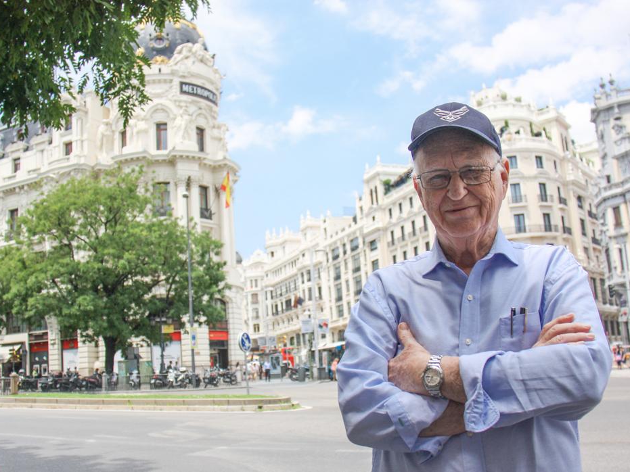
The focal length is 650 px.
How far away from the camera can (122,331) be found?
29993 mm

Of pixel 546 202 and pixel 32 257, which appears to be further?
pixel 546 202

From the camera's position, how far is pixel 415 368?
6.02 ft

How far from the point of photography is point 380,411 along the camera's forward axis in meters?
1.81

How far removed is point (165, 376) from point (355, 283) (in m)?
44.5

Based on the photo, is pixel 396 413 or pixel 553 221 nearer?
pixel 396 413

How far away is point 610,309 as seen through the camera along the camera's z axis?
206 ft

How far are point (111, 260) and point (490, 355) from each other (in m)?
30.9

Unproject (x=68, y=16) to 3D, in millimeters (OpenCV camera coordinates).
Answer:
(-2173, -1932, 5698)

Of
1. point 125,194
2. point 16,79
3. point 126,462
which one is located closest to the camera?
point 16,79

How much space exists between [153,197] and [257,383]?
43.3 feet

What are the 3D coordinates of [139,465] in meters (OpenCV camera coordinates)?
(-2.13, 2.80, 7.91)

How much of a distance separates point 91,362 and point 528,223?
3626 cm

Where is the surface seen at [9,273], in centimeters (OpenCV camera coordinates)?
(-1510, 186, 3196)

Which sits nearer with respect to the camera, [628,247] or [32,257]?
[32,257]

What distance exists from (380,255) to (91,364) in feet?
110

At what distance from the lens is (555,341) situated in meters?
1.80

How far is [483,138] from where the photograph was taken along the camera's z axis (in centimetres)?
200

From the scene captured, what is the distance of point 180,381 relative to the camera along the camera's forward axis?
104 ft

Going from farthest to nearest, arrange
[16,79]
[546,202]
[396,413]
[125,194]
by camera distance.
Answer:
[546,202] > [125,194] > [16,79] > [396,413]

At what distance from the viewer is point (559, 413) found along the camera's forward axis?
1.79 m

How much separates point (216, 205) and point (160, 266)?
14494 millimetres

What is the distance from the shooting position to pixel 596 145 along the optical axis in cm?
7943
